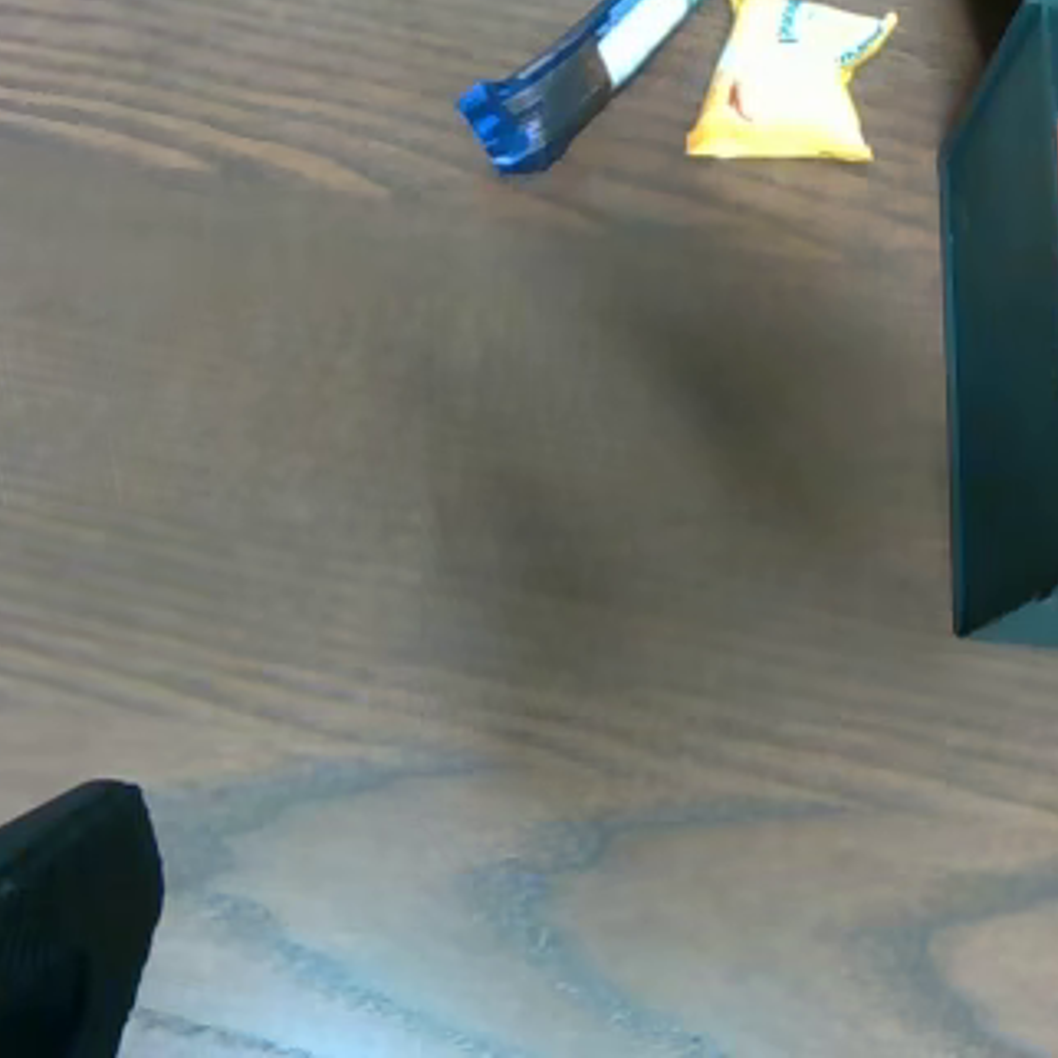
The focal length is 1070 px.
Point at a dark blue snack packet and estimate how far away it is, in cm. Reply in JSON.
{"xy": [524, 110], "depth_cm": 35.3}
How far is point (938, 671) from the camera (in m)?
0.326
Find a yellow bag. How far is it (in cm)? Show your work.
Location: (780, 116)
Edges: (778, 156), (805, 4)
Span in the image = √((805 - 778)² + (156 - 4)²) = 154 px
Physical span ≈ 5.4 cm
Distance from the camera = focal length × physical span / span in the image = 1070 × 5.4 / 154 = 37.5 cm
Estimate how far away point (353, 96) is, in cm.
38.0
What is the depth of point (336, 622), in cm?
31.6
